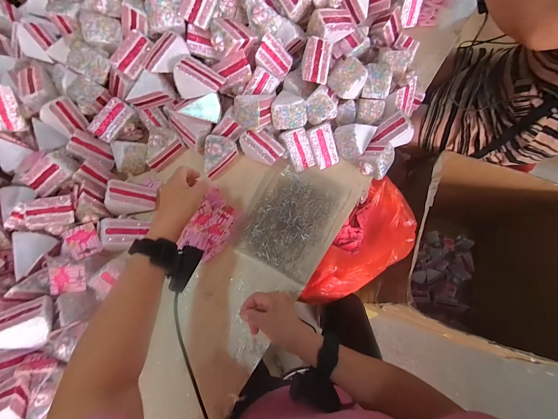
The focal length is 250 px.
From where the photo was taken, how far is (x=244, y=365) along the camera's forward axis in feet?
1.50

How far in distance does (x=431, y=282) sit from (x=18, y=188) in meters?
1.72

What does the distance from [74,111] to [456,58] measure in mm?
1272

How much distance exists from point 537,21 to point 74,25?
1001mm

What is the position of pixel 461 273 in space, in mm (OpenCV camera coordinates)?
(1060, 374, 1473)

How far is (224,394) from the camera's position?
0.44m

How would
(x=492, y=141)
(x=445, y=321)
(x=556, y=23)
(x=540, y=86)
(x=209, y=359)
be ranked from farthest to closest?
(x=445, y=321) > (x=492, y=141) > (x=540, y=86) > (x=556, y=23) > (x=209, y=359)

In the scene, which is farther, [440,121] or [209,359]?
[440,121]

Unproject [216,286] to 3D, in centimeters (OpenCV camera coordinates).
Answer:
(-12.4, 15.4, 50.5)

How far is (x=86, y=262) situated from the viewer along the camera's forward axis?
1.542 ft

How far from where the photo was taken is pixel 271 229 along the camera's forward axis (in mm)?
528

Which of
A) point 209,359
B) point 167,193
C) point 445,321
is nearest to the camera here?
point 167,193

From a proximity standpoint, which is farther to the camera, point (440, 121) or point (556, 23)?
point (440, 121)

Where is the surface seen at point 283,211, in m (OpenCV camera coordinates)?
(0.008, 0.004, 0.534)

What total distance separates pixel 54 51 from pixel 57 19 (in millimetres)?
61

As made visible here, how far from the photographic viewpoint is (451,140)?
903 millimetres

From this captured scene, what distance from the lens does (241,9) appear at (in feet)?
1.77

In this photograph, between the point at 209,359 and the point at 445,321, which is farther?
the point at 445,321

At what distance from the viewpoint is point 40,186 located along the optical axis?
50.5 cm

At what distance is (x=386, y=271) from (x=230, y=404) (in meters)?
0.73

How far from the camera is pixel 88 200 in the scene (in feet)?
1.57

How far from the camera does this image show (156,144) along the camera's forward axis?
549mm

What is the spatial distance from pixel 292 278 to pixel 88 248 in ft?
1.28
